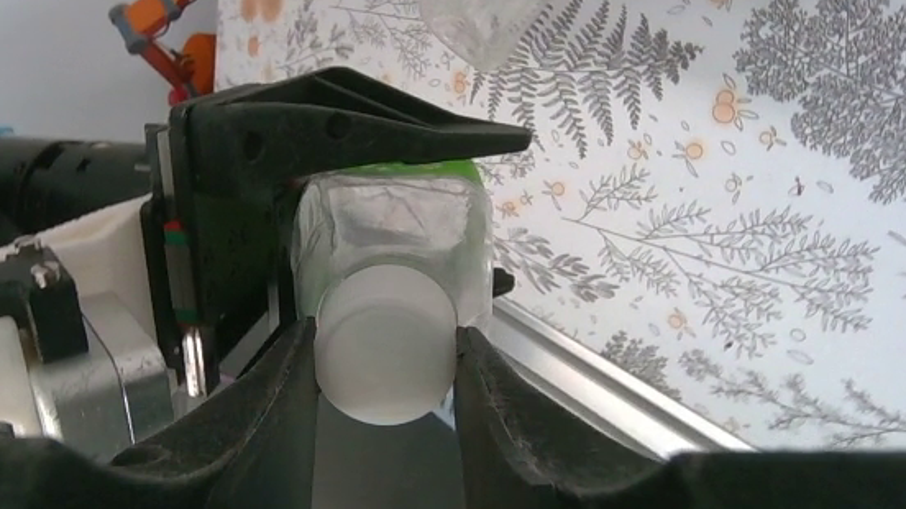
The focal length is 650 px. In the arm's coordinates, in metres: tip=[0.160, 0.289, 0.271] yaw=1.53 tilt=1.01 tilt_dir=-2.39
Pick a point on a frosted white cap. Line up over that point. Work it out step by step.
Frosted white cap: pixel (384, 345)
Going straight down, the gripper lands at: (389, 334)
Error right in the image ≈ 0.009 m
Error up in the image ≈ 0.002 m
Image right, in the arm's axes = (cos(yaw), sin(yaw)) = (cos(1.53), sin(1.53)) = (0.041, 0.999)
Image up, in the arm's axes = (-sin(yaw), cos(yaw)) = (-0.999, 0.041)
Move = error right · image right + error up · image up = 0.009 · (0.041, 0.999) + 0.002 · (-0.999, 0.041) = (-0.002, 0.009) m
Goal = tip + move = (0.160, 0.289) + (-0.002, 0.009) = (0.158, 0.298) m
Length of the move = √((-0.002)² + 0.009²) = 0.009 m
Lined up before the move (within 0.02 m)? 0.009 < 0.02, so yes
